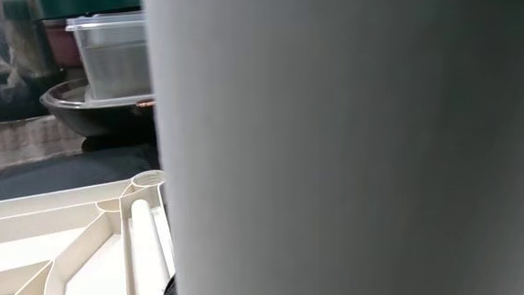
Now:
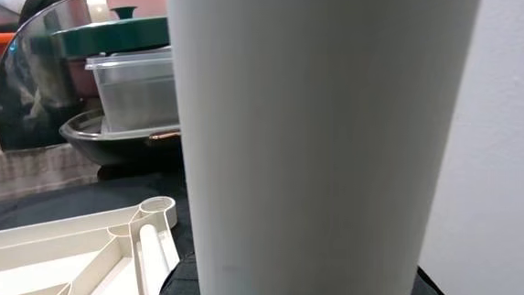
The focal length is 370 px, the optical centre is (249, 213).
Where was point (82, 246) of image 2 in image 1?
[65, 222]
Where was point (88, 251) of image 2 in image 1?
[73, 227]
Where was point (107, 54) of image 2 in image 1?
[88, 15]
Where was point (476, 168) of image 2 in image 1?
hidden
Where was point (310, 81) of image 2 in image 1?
out of view
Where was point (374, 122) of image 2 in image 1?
out of view
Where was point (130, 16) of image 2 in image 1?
out of view
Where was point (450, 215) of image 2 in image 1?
hidden
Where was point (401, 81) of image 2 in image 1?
out of view
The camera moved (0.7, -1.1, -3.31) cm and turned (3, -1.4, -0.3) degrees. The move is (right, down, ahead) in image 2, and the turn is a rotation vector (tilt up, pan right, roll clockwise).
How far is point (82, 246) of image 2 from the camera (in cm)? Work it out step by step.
Match in image 1: (65, 222)
Lens distortion: small
Without the rotation = (65, 222) rotated by (-3, 1.4, 0.3) degrees = (76, 240)
Disparity in x = 76 − 82 = -6 px, too small to triangulate
Depth ≈ 48.5 cm
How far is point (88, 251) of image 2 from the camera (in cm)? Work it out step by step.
Match in image 1: (73, 227)
Lens distortion: small
Without the rotation = (73, 227) rotated by (-3, 1.4, 0.3) degrees = (83, 245)
Disparity in y = 245 − 251 = -6 px, too small to triangulate
Depth ≈ 48.5 cm
